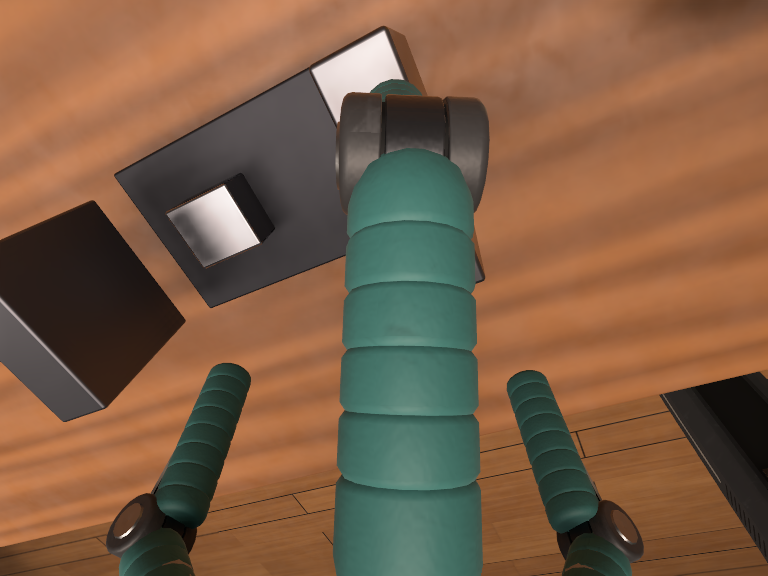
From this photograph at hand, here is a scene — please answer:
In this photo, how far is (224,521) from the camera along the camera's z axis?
203.2 centimetres

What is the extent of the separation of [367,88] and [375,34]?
0.053 ft

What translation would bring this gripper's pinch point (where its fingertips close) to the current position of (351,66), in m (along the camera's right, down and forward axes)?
(-0.011, -0.081, 0.013)

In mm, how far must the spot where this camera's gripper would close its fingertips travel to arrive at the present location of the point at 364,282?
89

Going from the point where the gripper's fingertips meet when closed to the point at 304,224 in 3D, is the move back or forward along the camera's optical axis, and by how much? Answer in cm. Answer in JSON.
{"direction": "forward", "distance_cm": 17.8}

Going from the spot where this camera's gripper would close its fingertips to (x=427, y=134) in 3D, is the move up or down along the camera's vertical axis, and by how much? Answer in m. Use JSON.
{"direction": "up", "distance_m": 0.023}

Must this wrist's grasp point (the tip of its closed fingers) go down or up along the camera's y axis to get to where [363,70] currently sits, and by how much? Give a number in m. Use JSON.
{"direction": "up", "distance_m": 0.080}

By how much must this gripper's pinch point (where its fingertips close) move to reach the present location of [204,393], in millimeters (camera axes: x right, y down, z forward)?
(-55, 25, 1)

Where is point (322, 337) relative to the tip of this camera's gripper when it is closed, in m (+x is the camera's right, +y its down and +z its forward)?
(-0.056, 0.038, 0.262)

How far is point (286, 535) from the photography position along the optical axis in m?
2.034

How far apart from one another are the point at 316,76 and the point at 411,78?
0.036 m

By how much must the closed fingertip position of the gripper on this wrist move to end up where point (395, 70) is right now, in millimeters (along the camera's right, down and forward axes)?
(4, -79, 12)

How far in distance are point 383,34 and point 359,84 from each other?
0.017 meters

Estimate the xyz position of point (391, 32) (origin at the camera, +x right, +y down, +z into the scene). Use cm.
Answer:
(0.3, -8.5, 14.4)

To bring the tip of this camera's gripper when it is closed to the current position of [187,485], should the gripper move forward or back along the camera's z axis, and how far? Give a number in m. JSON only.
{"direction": "back", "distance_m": 0.022}

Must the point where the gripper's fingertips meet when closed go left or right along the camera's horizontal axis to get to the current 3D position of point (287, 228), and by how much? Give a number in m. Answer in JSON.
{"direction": "left", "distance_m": 0.069}

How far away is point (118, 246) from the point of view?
28.2 cm

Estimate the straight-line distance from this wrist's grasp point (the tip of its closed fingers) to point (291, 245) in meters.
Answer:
0.202

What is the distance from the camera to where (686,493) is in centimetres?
162.7

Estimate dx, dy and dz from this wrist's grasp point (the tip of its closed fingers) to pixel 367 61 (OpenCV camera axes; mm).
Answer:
(-5, -82, 12)
